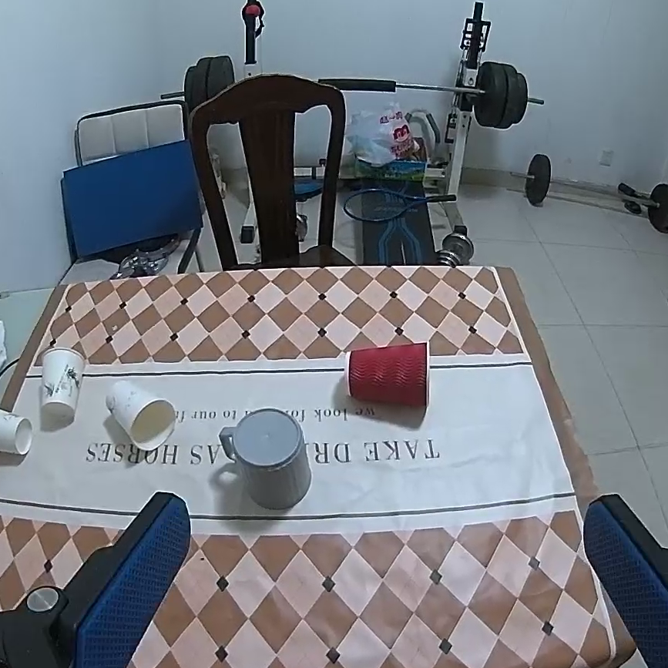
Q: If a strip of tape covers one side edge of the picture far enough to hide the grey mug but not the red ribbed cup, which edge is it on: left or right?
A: Left.
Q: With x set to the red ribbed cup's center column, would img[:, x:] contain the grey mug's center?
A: No.
